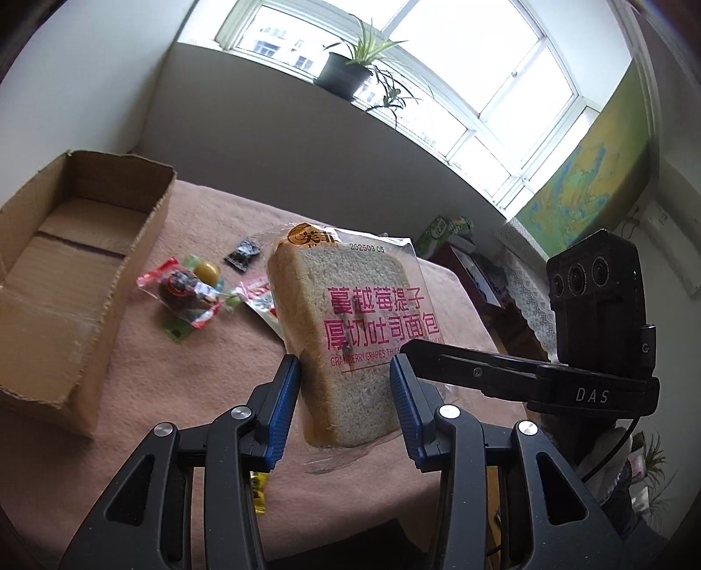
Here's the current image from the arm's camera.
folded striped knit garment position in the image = No folded striped knit garment in this image.
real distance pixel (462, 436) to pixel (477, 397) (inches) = 13.4
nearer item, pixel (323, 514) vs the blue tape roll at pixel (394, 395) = Blue tape roll not visible.
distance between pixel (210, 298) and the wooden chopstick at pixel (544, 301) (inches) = Wooden chopstick not found.
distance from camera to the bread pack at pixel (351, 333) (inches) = 4.3
